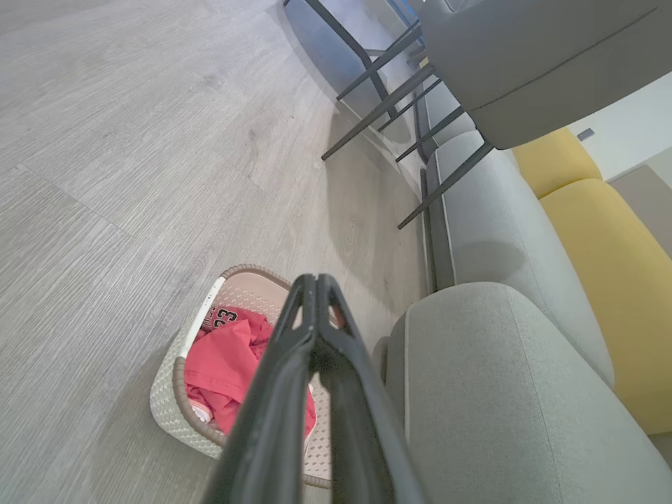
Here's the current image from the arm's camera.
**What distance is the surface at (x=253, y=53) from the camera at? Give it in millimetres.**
about 1083 millimetres

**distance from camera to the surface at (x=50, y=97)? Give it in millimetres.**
about 534 millimetres

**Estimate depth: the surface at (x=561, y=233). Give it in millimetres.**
about 1749 millimetres

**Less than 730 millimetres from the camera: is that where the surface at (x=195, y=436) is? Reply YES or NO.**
YES

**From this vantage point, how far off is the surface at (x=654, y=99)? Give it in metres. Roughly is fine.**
about 2.24 metres

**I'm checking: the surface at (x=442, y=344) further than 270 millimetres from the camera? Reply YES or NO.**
YES

